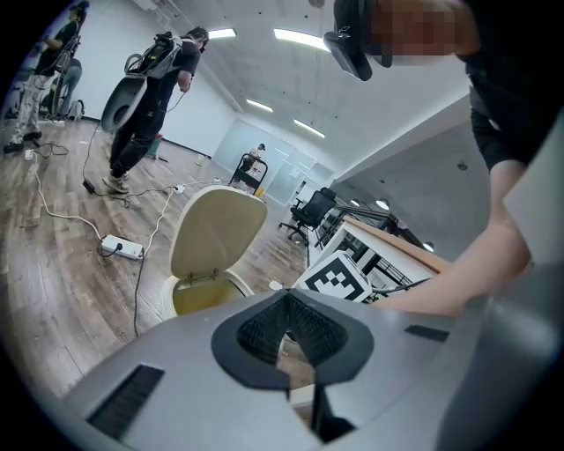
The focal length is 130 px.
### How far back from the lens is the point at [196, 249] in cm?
In this image, the depth of the point at [196, 249] is roughly 23 centimetres.

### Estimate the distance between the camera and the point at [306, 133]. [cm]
Seen from the camera, the point at [306, 133] lies at a depth of 484 centimetres.

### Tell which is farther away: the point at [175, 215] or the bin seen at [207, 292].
Of the pair the point at [175, 215] and the bin seen at [207, 292], the one farther out is the point at [175, 215].

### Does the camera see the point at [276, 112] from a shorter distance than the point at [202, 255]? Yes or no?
No.

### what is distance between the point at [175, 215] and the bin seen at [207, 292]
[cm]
Straight-line distance, the point at [175, 215] to the bin seen at [207, 292]: 108 centimetres.

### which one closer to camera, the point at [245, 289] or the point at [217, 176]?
From the camera's viewpoint, the closer of the point at [245, 289] and the point at [217, 176] is the point at [245, 289].

